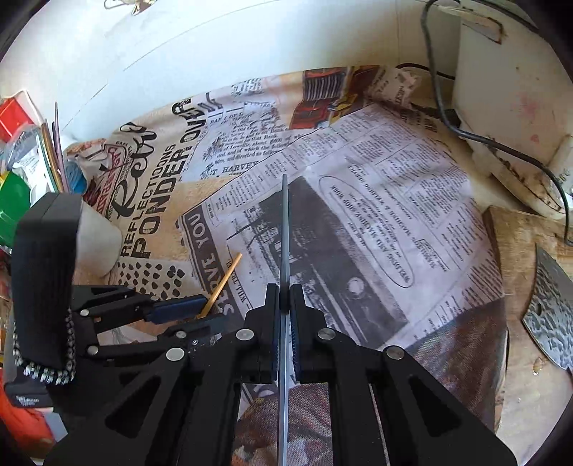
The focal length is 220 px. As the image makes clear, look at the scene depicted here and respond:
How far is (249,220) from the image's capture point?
8.46 inches

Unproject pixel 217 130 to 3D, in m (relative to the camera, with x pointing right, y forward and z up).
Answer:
(-0.100, 0.315, 0.169)

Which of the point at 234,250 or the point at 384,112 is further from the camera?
the point at 384,112

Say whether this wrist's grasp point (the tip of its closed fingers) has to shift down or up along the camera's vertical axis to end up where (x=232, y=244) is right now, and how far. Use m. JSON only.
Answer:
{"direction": "up", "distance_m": 0.029}

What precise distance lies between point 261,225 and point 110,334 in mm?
239

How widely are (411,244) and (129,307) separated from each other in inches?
9.06

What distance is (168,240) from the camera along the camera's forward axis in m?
0.235

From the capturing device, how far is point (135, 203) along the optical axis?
292 mm

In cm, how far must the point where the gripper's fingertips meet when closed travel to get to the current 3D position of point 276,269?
5.7

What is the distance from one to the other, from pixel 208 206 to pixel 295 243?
0.113 m

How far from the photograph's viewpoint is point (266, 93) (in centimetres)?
28.6

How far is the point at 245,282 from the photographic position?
186mm

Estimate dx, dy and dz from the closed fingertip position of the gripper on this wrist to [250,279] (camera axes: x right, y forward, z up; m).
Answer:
(-0.026, 0.057, 0.000)

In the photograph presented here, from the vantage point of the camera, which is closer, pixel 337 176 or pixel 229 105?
pixel 337 176

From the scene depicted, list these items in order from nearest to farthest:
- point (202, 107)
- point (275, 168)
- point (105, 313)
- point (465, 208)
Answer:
1. point (105, 313)
2. point (465, 208)
3. point (275, 168)
4. point (202, 107)

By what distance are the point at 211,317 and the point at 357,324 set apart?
0.361 ft

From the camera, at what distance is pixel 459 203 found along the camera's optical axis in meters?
0.164

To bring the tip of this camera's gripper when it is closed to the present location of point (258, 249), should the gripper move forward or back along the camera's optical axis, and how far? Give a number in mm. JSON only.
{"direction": "forward", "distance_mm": 68}

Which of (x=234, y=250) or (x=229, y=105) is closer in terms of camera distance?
(x=234, y=250)

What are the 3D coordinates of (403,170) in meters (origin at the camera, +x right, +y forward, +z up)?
(0.130, 0.200, 0.070)

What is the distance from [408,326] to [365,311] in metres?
0.038

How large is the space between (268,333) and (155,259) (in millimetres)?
203

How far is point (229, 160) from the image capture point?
0.269m

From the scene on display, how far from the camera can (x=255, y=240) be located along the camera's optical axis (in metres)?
0.202

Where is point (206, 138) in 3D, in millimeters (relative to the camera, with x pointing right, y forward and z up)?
(-116, 311, 155)

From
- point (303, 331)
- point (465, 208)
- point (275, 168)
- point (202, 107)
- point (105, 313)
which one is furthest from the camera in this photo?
point (202, 107)

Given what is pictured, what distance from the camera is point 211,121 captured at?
0.336 metres
